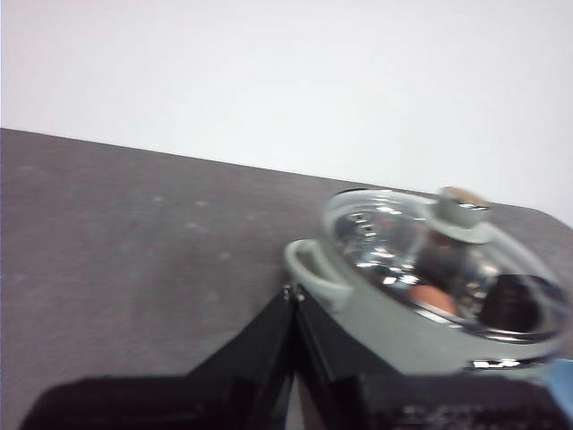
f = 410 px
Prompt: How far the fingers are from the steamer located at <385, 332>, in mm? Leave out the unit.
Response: 199

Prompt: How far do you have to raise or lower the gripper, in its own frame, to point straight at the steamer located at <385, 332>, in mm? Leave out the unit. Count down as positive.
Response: 119

